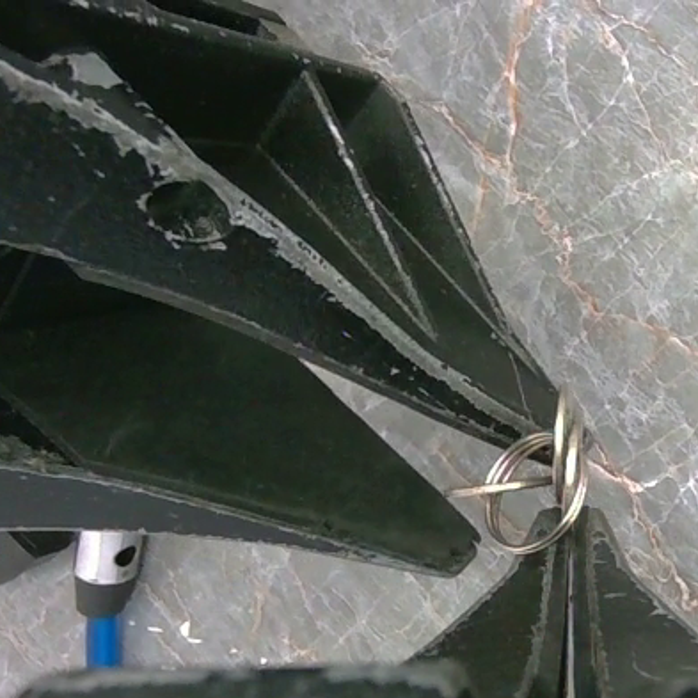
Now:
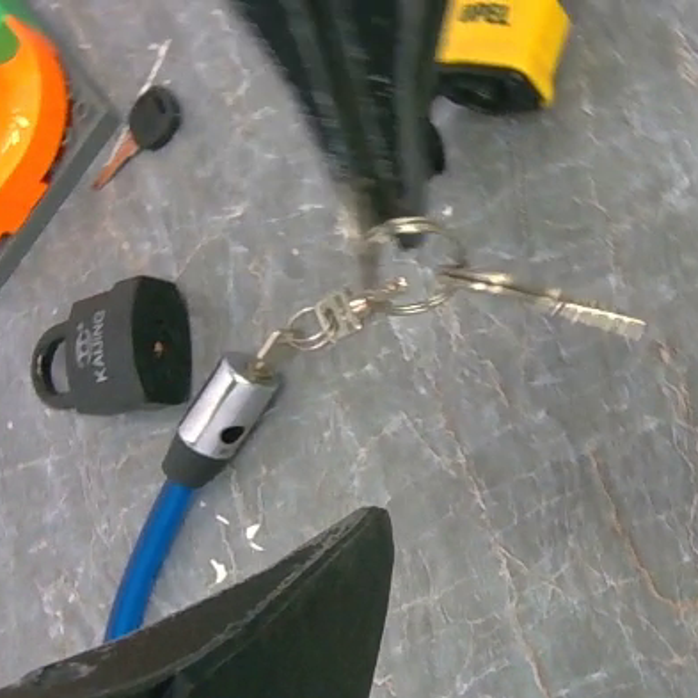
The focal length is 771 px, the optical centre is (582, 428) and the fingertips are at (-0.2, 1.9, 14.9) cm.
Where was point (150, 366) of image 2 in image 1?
[21, 530]
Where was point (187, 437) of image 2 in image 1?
[86, 576]
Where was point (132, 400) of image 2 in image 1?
[22, 561]
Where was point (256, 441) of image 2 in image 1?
[153, 551]
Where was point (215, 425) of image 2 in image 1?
[106, 554]
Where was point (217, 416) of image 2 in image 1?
[104, 547]
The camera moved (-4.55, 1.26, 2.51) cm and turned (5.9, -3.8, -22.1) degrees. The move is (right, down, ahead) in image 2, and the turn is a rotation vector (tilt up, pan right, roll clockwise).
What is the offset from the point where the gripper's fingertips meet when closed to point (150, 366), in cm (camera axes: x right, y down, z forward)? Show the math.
Match in image 1: (21, 530)
Lens distortion: small
Without the rotation = (21, 530) rotated by (-5.9, 3.8, 22.1) degrees = (81, 401)
Shift in x = 81 - 150 = -69 px
Pixels from centre = 81 - 582 = -501 px
Depth = (focal length * move right - pixels from centre * move ahead) / shift = (771 * (-4.55) - (-501) * 2.51) / (-69) = (-3508.05 - (-1257.51)) / (-69) = -2250.54 / (-69) = 32.6 cm
Right of the camera = (x - centre x) * depth / focal length = (150 - 582) * 32.6 / 771 = -18.3 cm
Down from the camera = (y - centre y) * depth / focal length = (366 - 428) * 32.6 / 771 = -2.6 cm
From the fingertips = (right, down, depth) - fingertips = (-18.3, -2.6, 32.6) - (-0.2, 1.9, 14.9) = (-18.1, -4.5, 17.7) cm
Between the fingers? no
